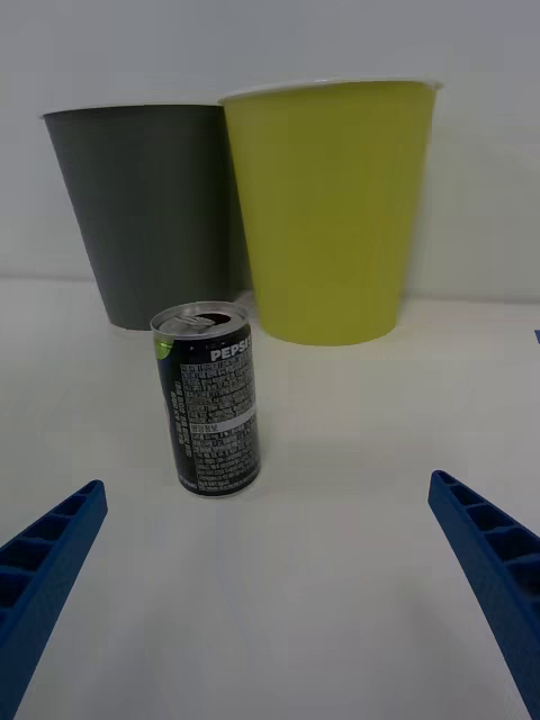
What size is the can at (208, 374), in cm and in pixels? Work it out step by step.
Real size ≈ 11.2 cm
Edge pixels: (197, 303), (227, 494)
Size in pixels = sqrt((227 - 197)^2 + (494 - 303)^2) = 193 px
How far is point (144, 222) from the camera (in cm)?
45.0
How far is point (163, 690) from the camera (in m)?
0.165
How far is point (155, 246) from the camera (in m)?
0.465
